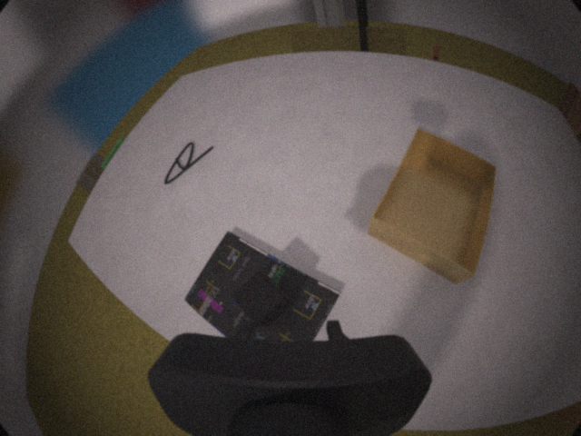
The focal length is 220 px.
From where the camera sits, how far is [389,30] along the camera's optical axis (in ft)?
3.42

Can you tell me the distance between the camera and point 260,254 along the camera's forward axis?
0.27m

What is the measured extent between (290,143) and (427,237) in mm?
257

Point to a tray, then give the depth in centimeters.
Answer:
(438, 207), 24.9 centimeters

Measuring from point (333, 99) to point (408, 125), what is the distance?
15.9cm

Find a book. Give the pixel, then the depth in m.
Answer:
(238, 270), 0.267 m

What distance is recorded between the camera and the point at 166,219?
35.4cm

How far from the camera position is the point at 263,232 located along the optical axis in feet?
0.97

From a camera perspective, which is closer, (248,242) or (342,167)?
(248,242)

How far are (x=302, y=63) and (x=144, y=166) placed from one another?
1.648 feet

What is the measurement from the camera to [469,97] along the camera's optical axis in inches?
13.00

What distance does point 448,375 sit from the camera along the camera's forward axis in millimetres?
158

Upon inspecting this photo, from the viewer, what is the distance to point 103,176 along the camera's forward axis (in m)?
0.53

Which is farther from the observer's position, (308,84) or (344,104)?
(308,84)

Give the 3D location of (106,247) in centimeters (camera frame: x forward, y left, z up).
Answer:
(37.1, 41.1, -6.6)

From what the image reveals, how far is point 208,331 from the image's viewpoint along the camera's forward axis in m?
0.25

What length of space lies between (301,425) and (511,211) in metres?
0.38

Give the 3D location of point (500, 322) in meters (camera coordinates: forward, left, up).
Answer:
(0.162, -0.259, -0.128)

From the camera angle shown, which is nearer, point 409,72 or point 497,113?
point 497,113
